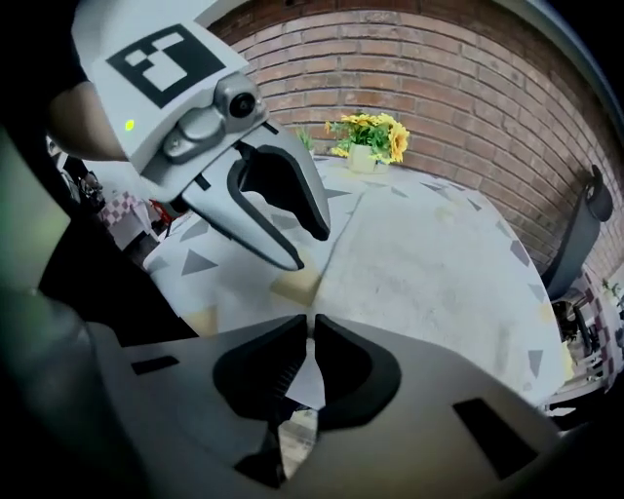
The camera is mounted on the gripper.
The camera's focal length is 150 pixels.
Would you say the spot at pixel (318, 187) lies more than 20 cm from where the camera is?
no
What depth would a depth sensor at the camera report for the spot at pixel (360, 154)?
35.5 cm
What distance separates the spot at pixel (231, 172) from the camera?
8.3 cm
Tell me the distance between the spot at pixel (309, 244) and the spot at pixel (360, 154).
32.2 cm
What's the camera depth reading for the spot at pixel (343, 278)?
16.1 cm
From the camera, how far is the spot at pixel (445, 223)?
22.5 cm
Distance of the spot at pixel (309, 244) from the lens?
19.9 cm
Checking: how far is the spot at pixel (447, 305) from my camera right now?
12.5 cm
